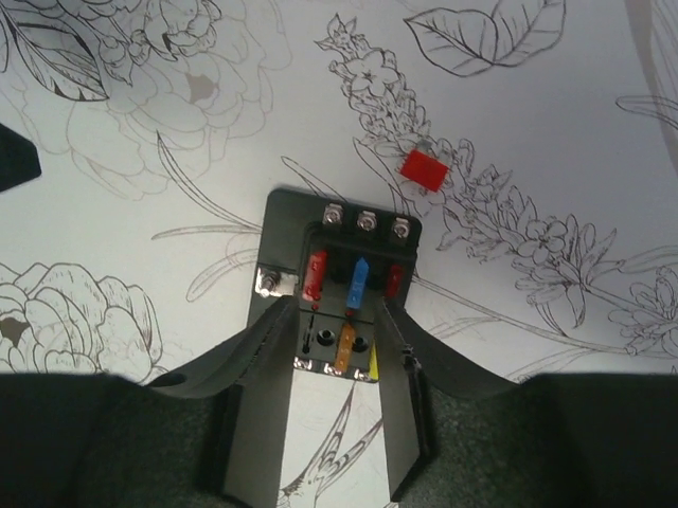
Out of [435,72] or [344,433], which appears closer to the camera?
[435,72]

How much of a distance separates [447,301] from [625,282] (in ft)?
0.282

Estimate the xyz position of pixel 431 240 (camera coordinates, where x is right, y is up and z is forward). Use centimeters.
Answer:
(4.2, 0.7, 19.4)

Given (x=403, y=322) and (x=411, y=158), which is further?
(x=411, y=158)

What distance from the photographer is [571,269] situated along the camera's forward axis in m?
0.197

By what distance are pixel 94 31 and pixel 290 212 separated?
0.111m

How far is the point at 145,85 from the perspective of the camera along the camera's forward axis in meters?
0.177

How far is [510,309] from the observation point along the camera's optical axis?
0.202 metres

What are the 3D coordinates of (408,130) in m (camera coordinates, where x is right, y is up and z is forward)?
(0.029, 0.055, 0.181)

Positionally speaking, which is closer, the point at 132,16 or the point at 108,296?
the point at 132,16

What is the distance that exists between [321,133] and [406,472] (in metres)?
0.143

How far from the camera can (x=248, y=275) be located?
199mm

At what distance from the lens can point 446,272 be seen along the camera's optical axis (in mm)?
198

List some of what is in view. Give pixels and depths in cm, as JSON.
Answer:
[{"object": "loose red fuse", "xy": [424, 169], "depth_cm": 18.3}, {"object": "fuse box", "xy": [344, 275], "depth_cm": 18.1}]

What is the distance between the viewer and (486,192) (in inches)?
7.39

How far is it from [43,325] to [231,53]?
0.162 m

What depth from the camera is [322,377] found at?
21.3 cm

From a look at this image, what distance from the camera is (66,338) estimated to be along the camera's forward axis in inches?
8.22
